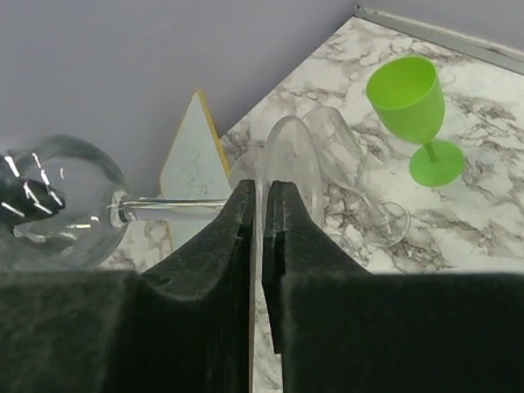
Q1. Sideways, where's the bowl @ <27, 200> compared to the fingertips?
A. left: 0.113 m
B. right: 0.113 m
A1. A

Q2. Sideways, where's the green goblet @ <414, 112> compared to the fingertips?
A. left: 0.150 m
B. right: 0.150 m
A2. B

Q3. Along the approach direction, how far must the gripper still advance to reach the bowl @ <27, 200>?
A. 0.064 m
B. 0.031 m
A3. B

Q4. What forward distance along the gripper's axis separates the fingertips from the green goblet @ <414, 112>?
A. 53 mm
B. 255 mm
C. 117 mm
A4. B

